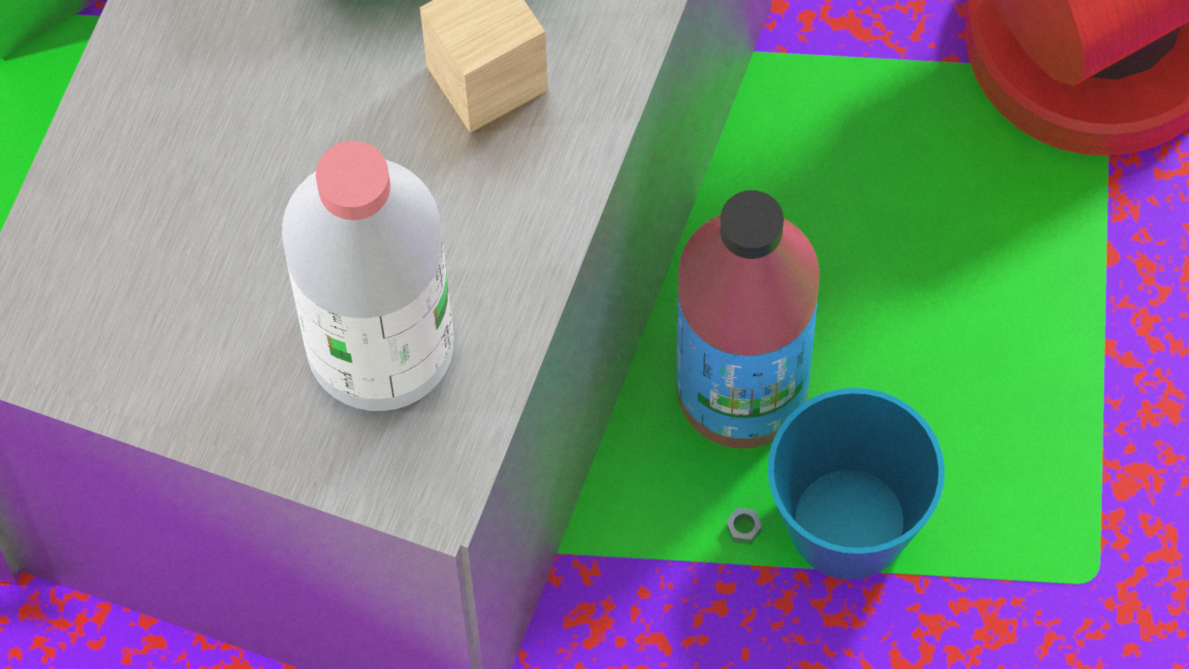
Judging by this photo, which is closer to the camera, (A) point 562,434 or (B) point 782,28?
(A) point 562,434

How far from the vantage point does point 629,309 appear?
6.666 ft

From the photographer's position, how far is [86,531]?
1.95m

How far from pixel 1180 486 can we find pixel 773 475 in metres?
0.23

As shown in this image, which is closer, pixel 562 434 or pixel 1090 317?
pixel 562 434

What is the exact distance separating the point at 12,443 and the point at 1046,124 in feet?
1.95

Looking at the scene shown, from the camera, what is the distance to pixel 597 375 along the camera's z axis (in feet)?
6.55

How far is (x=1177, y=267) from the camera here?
2121mm

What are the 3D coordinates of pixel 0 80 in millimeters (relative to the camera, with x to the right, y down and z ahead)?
(-321, -137, 2171)

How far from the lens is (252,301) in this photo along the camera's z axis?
5.994 ft

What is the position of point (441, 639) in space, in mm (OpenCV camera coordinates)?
(-73, 145, 1904)

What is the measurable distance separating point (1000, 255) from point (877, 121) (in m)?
0.10

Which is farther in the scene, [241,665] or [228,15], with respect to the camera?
[241,665]

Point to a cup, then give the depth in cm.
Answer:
(854, 480), 207.3 cm

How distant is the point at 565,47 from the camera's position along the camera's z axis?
1.87 m

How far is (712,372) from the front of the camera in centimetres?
199.8

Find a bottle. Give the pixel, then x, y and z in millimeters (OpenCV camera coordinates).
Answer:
(745, 322), at (73, -6, 1938)

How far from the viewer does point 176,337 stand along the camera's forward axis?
1821 mm

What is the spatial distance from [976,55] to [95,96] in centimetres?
51.6
